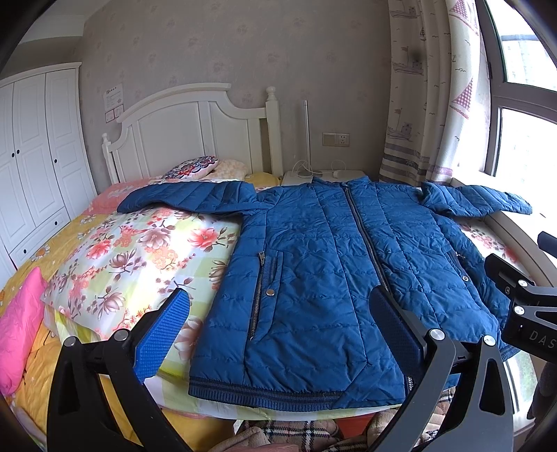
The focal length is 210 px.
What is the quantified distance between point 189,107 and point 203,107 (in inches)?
4.15

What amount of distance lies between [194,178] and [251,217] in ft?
2.398

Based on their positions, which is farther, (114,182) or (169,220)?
(114,182)

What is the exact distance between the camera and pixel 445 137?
1.725 ft

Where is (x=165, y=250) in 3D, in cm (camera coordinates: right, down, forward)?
(-23.8, 4.2, 40.3)

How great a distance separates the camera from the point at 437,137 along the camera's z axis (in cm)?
56.4

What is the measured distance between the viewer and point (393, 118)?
90.4cm

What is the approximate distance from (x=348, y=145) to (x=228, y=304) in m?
1.271

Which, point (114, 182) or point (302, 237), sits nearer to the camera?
point (302, 237)

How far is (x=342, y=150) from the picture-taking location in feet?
4.181

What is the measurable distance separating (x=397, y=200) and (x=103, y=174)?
2302 mm

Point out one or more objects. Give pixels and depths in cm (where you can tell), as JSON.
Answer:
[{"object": "white headboard", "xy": [188, 128], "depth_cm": 124.8}, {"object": "blue quilted zip jacket", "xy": [313, 264], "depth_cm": 34.5}, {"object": "floral quilt", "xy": [139, 257], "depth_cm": 36.6}, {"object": "pink pillow", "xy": [17, 330]}, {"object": "plaid blanket", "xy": [288, 431]}]

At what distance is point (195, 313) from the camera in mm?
297

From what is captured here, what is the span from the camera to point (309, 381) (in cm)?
18.4

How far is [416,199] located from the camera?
0.536 meters

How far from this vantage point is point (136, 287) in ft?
1.020

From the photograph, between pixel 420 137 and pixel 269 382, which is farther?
pixel 420 137

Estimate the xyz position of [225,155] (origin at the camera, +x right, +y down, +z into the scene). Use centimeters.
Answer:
(-36.2, -49.1, 133.2)
